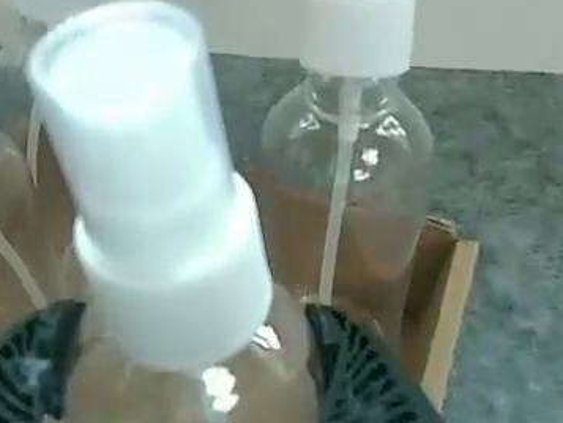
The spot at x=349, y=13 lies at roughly 13.6 centimetres from the camera.
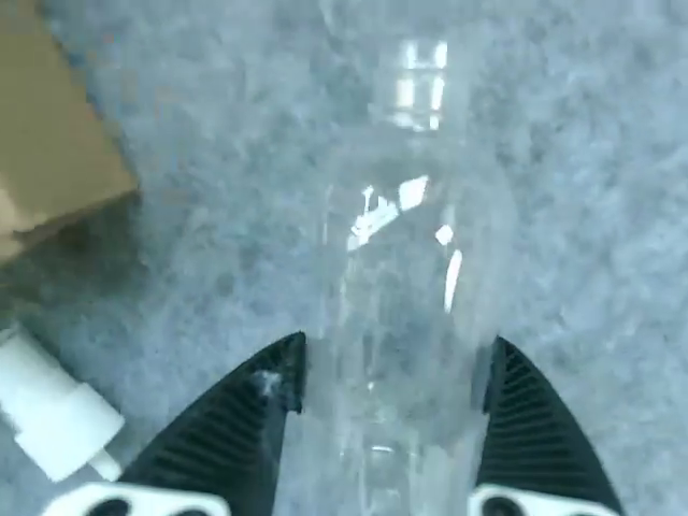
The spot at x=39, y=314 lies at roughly 13.6 centimetres from the camera.
